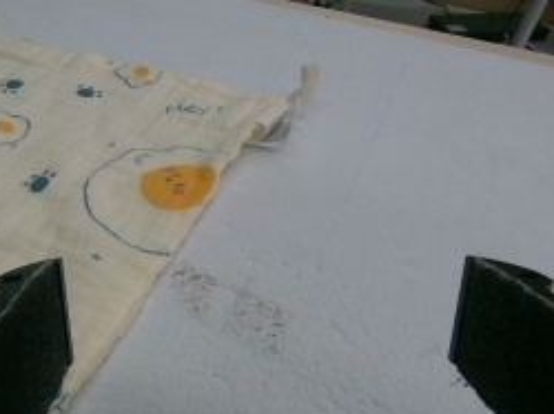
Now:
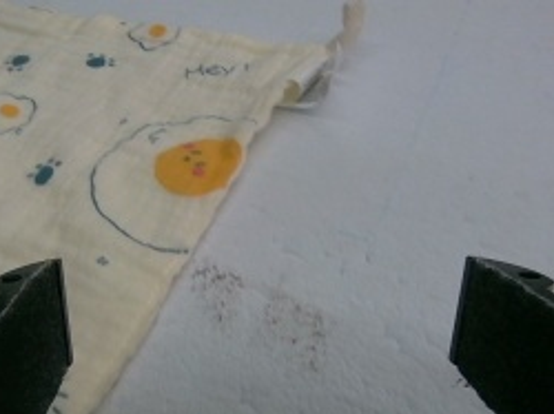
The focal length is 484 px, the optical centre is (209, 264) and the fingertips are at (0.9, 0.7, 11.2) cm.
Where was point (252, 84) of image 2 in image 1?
[225, 123]
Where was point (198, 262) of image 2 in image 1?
[177, 264]
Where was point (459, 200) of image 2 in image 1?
[391, 228]
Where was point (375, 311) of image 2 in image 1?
[323, 308]
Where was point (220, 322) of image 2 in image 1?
[196, 312]
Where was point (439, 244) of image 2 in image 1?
[375, 260]
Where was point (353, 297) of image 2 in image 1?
[306, 297]
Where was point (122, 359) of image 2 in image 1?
[113, 338]
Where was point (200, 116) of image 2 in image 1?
[179, 146]
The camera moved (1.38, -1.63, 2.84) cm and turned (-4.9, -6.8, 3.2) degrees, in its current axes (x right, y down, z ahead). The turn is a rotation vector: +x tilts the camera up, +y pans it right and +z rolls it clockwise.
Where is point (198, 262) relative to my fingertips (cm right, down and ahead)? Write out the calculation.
In image 1: (177, 264)
Lens distortion: small
With the camera's turn undone = (177, 264) rotated by (4.9, 6.8, -3.2) degrees = (233, 223)
Shift in y = 223 - 262 = -39 px
Pixels from centre = 223 - 264 = -41 px
Depth = (focal length * move down - pixels from centre * move ahead) / shift = (484 * (-1.63) - (-41) * 2.84) / (-39) = (-788.92 - (-116.44)) / (-39) = -672.48 / (-39) = 17.2 cm
Right of the camera = (x - centre x) * depth / focal length = (198 - 209) * 17.2 / 484 = -0.4 cm
Down from the camera = (y - centre y) * depth / focal length = (262 - 264) * 17.2 / 484 = -0.1 cm
From the fingertips = (right, down, depth) - fingertips = (-0.4, -0.1, 17.2) - (0.9, 0.7, 11.2) = (-1.3, -0.8, 6.0) cm
Between the fingers? no
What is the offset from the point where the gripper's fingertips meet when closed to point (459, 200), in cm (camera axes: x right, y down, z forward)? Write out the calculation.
In image 1: (391, 228)
Lens distortion: small
With the camera's turn undone = (391, 228) rotated by (4.9, 6.8, -3.2) degrees = (459, 170)
Shift in y = 170 - 200 = -30 px
Pixels from centre = 170 - 264 = -94 px
Depth = (focal length * move down - pixels from centre * move ahead) / shift = (484 * (-1.63) - (-94) * 2.84) / (-30) = (-788.92 - (-266.96)) / (-30) = -521.96 / (-30) = 17.4 cm
Right of the camera = (x - centre x) * depth / focal length = (459 - 209) * 17.4 / 484 = 9.0 cm
Down from the camera = (y - centre y) * depth / focal length = (200 - 264) * 17.4 / 484 = -2.3 cm
From the fingertips = (right, down, depth) - fingertips = (9.0, -2.3, 17.4) - (0.9, 0.7, 11.2) = (8.1, -3.0, 6.2) cm
Between the fingers? no
